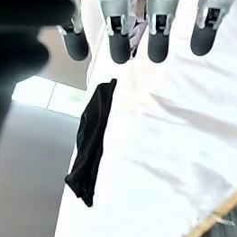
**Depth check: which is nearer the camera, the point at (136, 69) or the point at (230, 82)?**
The point at (230, 82) is closer to the camera.

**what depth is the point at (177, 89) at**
Maybe 398 mm.

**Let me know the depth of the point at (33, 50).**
I'd estimate 65 mm.

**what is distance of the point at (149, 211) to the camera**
617 mm from the camera.

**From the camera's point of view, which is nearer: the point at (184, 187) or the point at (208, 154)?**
That would be the point at (208, 154).

